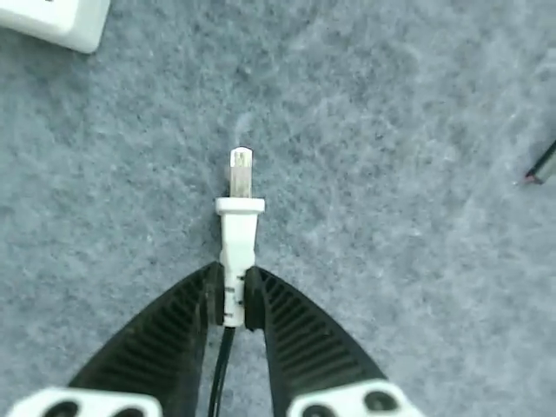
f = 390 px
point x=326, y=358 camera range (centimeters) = 8.9
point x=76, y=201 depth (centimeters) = 14.5
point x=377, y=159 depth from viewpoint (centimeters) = 14.3
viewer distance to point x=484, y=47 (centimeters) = 14.1
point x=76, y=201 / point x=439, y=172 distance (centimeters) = 13.3
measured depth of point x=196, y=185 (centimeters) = 14.3
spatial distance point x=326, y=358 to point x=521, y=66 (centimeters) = 12.5
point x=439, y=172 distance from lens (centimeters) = 14.4
